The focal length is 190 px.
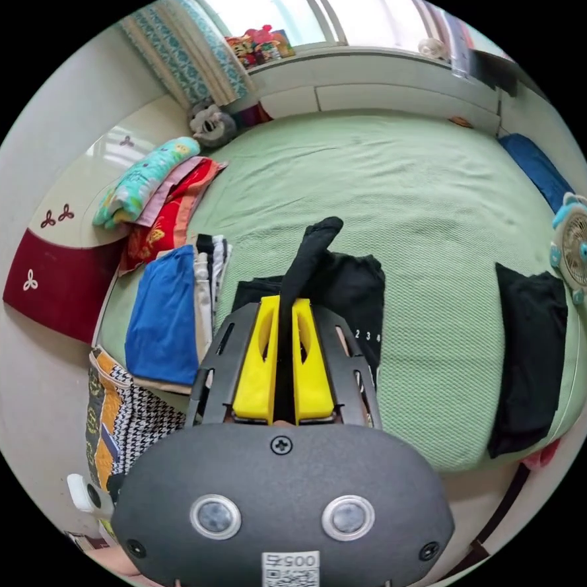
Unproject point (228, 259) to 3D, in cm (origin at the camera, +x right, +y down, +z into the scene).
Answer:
(-16.5, -9.0, 45.5)

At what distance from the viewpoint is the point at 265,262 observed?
41.9 centimetres

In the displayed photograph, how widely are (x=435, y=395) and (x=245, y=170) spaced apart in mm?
925

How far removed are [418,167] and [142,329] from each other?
0.901 metres

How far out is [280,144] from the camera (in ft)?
2.315

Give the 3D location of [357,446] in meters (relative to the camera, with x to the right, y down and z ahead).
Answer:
(0.020, 0.045, 0.042)

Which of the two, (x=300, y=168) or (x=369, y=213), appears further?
(x=300, y=168)

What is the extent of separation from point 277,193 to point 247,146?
23.69 inches

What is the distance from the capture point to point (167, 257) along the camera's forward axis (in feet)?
1.315

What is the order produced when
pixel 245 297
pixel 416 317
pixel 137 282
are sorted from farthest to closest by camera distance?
pixel 137 282 → pixel 245 297 → pixel 416 317

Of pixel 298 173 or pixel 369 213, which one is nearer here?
pixel 369 213

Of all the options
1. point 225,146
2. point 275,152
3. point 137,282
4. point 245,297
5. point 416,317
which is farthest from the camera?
point 225,146

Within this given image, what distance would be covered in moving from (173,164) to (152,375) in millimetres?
762

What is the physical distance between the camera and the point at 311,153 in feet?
1.970

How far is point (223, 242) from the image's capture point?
430mm

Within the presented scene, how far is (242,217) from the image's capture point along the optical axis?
20.55 inches

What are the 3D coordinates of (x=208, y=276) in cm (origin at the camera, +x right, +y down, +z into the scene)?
(-18.0, -3.7, 36.9)

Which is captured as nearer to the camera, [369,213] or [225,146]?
[369,213]

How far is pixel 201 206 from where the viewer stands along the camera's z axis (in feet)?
2.142

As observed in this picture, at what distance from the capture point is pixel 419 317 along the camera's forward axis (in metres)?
0.283

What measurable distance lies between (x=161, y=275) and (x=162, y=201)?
0.408 m

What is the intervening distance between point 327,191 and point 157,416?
0.959 meters

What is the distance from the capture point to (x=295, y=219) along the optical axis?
44.5 centimetres
